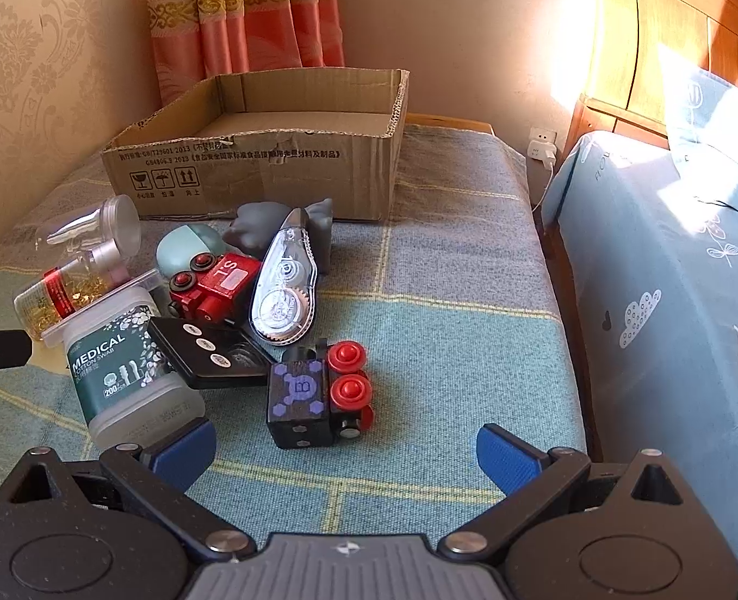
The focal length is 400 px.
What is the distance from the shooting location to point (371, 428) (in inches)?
8.03

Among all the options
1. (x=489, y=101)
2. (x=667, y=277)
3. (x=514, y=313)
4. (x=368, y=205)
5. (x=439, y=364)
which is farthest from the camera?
(x=489, y=101)

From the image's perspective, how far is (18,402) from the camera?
19.7cm

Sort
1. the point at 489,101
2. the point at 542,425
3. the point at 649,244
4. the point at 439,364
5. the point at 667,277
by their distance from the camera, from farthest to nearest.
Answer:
1. the point at 489,101
2. the point at 649,244
3. the point at 667,277
4. the point at 439,364
5. the point at 542,425

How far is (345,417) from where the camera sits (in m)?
0.185

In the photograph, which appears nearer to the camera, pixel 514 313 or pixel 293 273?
pixel 293 273

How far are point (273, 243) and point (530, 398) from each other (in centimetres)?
18.4

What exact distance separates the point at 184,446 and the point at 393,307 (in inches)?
7.21

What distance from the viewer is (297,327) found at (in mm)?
232

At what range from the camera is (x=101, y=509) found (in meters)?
0.053

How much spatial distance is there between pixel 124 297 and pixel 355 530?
182 mm

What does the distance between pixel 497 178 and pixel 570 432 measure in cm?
28.3

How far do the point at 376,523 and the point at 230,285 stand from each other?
0.524ft

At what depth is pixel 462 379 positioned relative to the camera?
227 millimetres

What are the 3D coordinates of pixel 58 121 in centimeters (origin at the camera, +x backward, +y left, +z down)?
(-40.1, 42.5, -26.2)

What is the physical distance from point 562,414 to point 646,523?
172 mm

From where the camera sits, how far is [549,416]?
209 mm

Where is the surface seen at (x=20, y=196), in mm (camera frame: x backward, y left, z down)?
(-363, 440, -146)

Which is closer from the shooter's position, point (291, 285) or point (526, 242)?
point (291, 285)

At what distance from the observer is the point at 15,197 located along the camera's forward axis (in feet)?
1.158

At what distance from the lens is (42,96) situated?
35.5cm

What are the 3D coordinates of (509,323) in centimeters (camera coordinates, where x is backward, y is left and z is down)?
(-25.9, -9.4, 1.5)

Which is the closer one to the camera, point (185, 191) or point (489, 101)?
point (185, 191)
